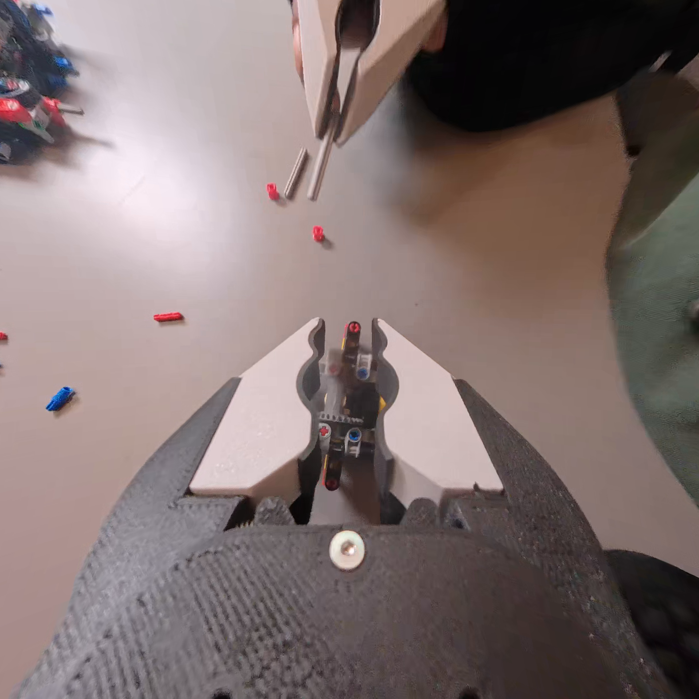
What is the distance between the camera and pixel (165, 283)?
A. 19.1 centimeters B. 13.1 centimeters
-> A
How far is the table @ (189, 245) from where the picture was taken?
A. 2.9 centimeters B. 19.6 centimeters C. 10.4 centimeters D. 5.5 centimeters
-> B
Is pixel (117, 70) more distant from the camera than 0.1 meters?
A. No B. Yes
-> B
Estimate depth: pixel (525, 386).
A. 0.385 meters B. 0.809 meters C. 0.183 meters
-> C
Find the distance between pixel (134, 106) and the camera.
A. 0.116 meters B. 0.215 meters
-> B
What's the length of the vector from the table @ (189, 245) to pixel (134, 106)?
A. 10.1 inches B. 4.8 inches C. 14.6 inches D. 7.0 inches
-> B
